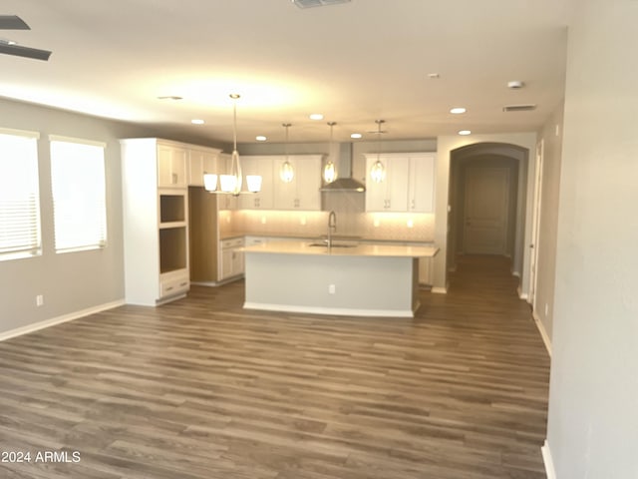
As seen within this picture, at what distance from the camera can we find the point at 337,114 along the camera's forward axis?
582 cm

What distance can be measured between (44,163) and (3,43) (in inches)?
146

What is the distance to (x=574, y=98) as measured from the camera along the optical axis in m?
2.44

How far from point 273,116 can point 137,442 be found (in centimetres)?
426

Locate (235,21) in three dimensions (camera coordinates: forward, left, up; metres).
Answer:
(2.75, 0.50, 1.31)

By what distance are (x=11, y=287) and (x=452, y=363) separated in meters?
4.96

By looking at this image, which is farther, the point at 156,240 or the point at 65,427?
the point at 156,240

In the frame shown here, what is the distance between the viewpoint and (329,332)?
5.55 m

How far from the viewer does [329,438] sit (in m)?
3.08

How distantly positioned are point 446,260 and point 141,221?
16.6ft

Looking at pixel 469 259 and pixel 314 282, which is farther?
pixel 469 259

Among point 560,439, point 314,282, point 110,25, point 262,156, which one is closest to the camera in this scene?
point 560,439

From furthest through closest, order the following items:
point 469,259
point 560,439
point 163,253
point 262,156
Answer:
point 469,259 > point 262,156 > point 163,253 > point 560,439

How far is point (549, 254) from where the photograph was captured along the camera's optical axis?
5.07m

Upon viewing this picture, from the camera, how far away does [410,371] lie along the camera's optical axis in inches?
169

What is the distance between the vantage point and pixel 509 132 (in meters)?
7.18

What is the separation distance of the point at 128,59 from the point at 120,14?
0.95 m

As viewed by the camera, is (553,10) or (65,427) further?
(65,427)

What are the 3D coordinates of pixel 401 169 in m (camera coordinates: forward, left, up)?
(8.12, -1.47, 1.26)

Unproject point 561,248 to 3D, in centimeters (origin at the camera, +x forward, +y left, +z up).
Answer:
(263, -140, -5)

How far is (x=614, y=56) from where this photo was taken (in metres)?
1.62

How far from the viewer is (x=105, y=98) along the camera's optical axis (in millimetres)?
5031

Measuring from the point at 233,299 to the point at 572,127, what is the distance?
5.79 metres
